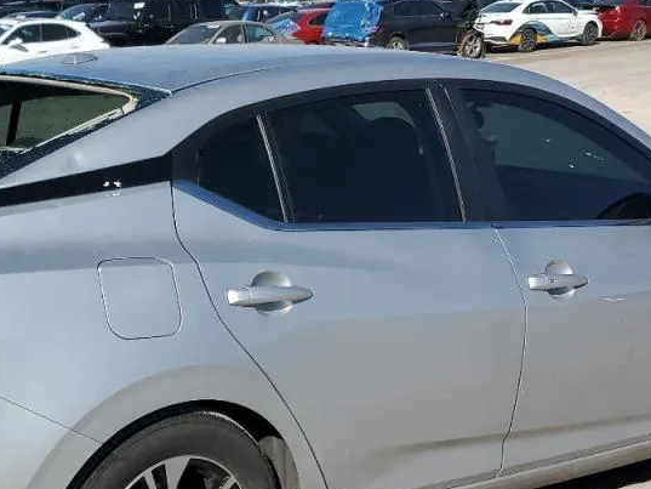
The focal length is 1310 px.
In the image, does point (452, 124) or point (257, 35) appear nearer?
point (452, 124)

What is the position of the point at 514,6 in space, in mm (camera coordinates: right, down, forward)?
(5451, -6912, 40291)

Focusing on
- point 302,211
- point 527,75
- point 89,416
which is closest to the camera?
point 89,416

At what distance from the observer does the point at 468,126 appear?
4.24 meters

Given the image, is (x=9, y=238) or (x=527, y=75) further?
(x=527, y=75)

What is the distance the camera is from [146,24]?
107 ft

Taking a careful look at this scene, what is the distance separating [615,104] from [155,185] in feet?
63.1

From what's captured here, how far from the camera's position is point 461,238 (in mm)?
4044

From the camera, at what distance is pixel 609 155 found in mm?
4672

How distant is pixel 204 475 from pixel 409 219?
1041mm

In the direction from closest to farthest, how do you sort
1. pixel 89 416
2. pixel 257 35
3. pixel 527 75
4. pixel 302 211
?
1. pixel 89 416
2. pixel 302 211
3. pixel 527 75
4. pixel 257 35

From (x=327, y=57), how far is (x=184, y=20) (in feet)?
97.9

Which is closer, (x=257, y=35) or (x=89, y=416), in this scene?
(x=89, y=416)

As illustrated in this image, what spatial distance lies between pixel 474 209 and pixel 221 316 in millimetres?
1109

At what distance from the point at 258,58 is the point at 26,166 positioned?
1.04m

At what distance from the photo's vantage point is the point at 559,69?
105 ft

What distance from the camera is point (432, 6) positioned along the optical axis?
36747mm

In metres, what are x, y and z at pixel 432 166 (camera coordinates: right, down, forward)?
(0.32, -0.23, 4.10)

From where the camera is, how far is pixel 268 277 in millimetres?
3495

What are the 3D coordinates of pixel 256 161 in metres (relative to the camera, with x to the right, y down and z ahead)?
(-0.19, -0.23, 3.68)

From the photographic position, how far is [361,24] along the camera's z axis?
114 ft

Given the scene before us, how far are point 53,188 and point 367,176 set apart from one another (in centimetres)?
106

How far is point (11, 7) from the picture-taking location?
4375 cm
